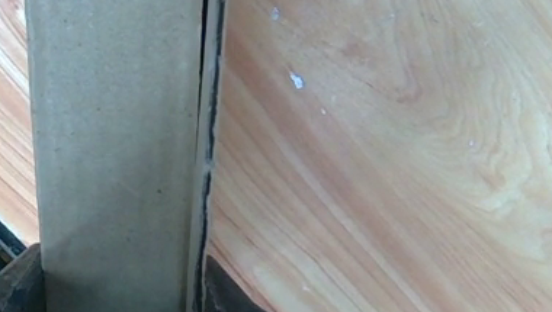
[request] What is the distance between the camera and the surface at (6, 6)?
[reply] Approximately 22.7 centimetres.
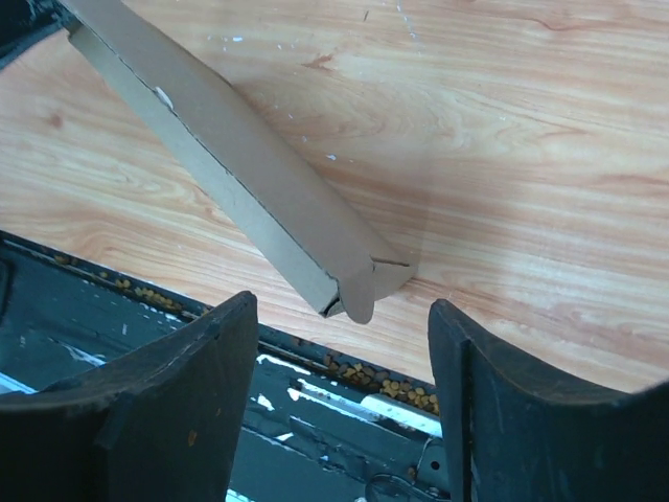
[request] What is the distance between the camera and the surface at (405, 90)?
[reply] Approximately 31.0 centimetres.
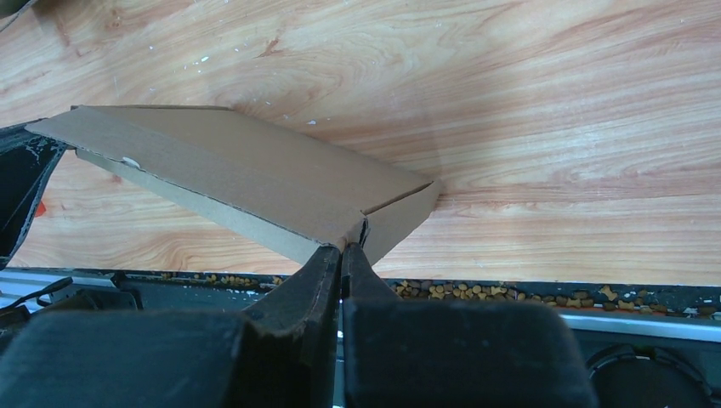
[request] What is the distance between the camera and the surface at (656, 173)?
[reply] Approximately 21.7 centimetres.
